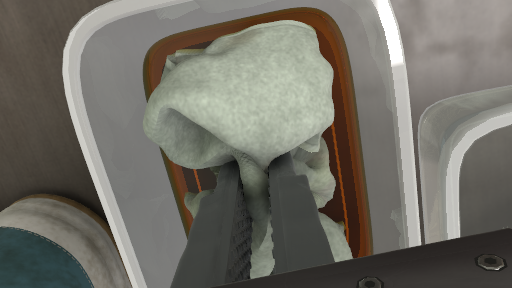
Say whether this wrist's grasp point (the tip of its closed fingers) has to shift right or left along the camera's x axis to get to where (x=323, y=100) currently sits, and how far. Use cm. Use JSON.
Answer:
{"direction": "right", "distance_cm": 2.7}

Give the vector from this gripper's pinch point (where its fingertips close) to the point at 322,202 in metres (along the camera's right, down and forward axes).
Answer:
(0.033, 0.014, 0.007)

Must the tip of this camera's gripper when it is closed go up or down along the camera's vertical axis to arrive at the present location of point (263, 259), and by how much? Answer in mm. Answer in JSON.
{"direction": "down", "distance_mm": 37}

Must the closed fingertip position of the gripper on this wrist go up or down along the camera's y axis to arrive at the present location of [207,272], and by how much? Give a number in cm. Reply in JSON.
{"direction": "down", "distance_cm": 1.7}

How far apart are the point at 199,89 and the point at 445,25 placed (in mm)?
124

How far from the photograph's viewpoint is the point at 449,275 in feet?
0.204

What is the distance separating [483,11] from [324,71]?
87 mm

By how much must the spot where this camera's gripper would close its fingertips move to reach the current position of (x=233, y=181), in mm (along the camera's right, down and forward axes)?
(-12, -1, -30)

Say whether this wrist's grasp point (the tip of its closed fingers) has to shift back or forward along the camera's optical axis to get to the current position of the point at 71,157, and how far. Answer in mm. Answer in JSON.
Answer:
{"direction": "forward", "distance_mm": 30}

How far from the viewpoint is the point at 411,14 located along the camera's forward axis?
0.581 ft

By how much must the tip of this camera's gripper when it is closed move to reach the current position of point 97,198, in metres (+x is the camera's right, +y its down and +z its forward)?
(-0.099, 0.017, 0.038)

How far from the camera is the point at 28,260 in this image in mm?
173

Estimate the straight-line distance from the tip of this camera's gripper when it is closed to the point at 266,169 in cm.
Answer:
2.5

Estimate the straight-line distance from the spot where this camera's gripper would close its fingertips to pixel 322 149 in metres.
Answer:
0.035

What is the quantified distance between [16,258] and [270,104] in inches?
5.46

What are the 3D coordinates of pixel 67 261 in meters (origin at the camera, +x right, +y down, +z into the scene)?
(-0.098, 0.061, 0.189)

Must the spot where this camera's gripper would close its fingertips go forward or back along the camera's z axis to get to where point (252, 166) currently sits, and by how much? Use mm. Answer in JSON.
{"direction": "back", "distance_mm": 30}

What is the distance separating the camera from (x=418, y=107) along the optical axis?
7.53 inches

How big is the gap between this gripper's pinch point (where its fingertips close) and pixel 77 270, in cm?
10.8

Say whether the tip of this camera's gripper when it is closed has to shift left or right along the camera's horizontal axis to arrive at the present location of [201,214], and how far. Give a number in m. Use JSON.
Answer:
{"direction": "left", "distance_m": 0.022}
